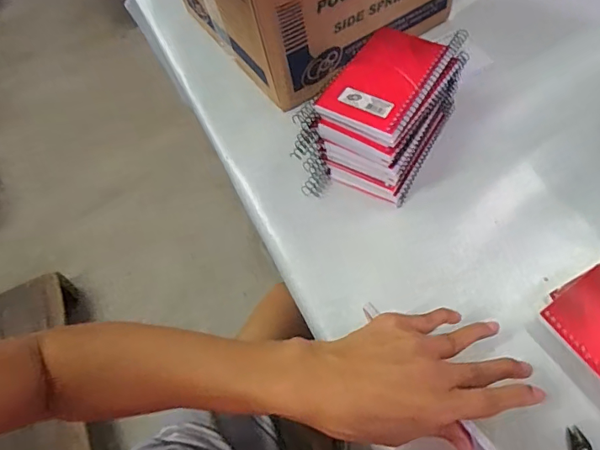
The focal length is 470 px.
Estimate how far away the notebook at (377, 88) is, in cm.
45.7
